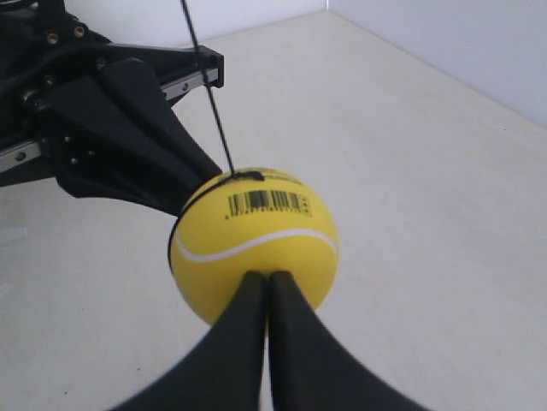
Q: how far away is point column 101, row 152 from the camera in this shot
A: Approximately 18.9 centimeters.
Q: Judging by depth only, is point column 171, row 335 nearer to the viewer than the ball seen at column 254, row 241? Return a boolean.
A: False
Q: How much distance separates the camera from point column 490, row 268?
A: Approximately 36.0 centimeters.
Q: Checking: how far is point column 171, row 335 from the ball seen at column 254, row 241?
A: Approximately 25.2 centimeters.
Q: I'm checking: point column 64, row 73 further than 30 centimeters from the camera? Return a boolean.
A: False
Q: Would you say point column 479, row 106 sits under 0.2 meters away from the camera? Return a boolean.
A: False
